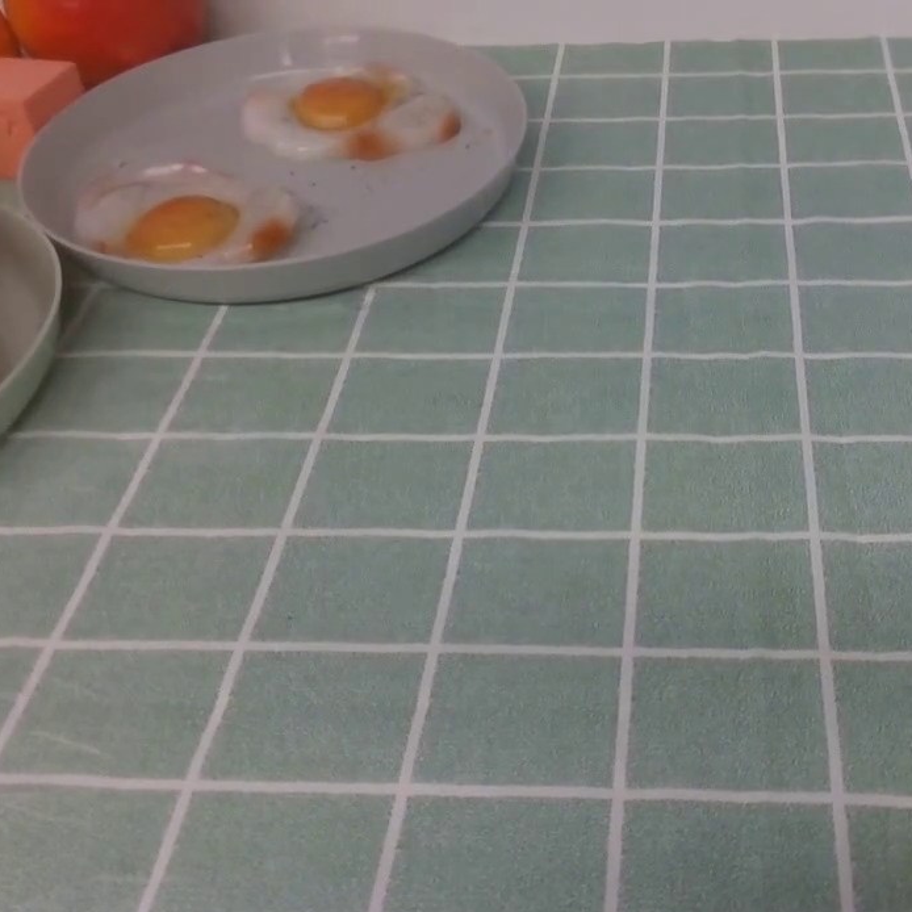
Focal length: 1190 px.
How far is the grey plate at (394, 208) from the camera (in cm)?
44.1
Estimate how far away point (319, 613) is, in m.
0.312
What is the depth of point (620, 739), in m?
0.278
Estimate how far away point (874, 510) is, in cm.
32.7
